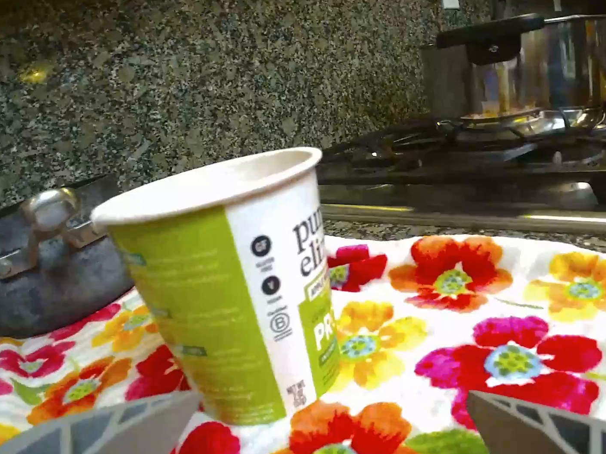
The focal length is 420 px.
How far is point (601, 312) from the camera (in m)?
0.175
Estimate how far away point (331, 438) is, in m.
0.151
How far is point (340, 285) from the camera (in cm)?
25.5
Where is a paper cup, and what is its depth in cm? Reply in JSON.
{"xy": [220, 242], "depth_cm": 12.7}
